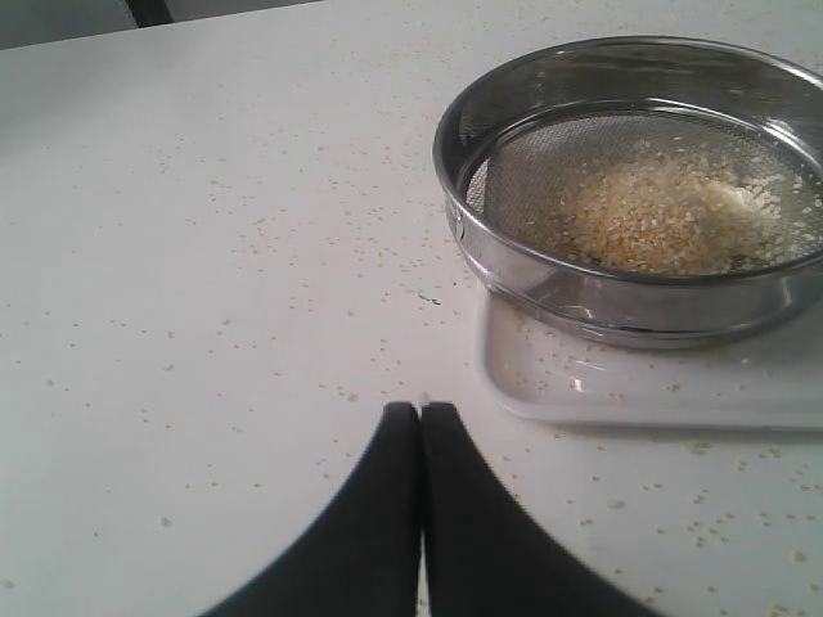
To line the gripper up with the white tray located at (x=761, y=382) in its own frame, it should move 14.3 cm right and 6.0 cm down.
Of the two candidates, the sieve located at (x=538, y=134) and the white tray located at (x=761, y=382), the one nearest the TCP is the white tray.
